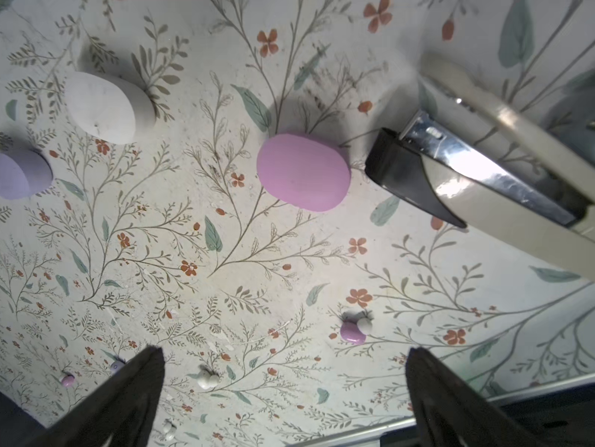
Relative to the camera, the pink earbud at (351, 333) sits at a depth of 212 millimeters.
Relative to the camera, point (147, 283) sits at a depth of 270 millimeters.
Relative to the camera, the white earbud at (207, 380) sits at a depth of 304 millimeters.
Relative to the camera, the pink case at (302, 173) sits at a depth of 152 millimeters.
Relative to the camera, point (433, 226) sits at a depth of 172 millimeters.
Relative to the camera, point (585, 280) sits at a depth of 165 millimeters.
